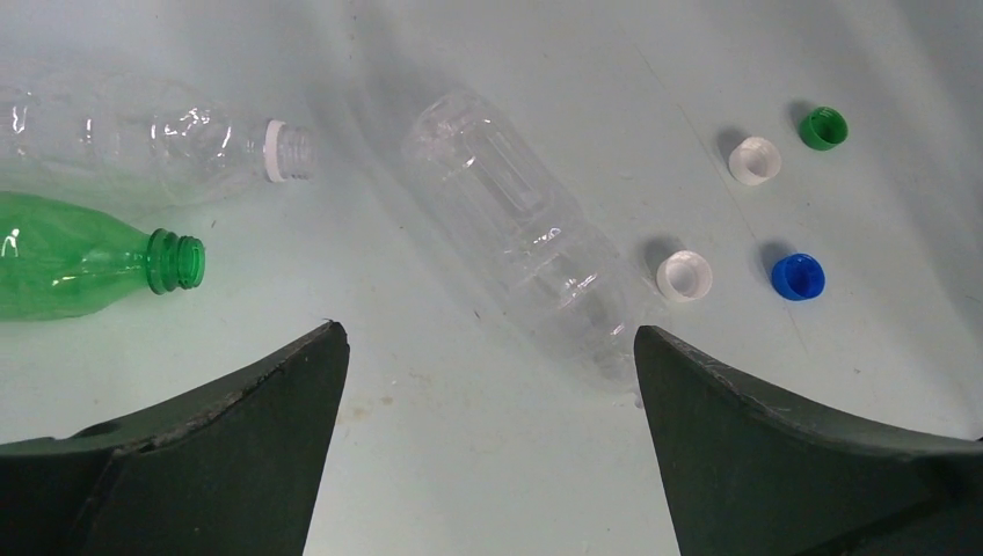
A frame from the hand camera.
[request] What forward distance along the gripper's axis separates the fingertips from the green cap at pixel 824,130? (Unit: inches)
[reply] I'd say 9 inches.
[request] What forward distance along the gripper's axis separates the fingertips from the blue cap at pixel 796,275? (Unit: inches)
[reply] I'd say 5 inches.
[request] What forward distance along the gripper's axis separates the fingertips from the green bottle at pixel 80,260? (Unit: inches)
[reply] I'd say 3 inches.
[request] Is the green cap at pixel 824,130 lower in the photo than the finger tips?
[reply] No.
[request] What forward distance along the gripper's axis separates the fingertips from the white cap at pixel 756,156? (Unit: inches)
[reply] I'd say 8 inches.
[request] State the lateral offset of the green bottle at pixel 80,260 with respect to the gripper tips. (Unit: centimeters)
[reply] It's 18 centimeters left.
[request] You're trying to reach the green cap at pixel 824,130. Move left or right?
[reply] Pretty sure it's right.
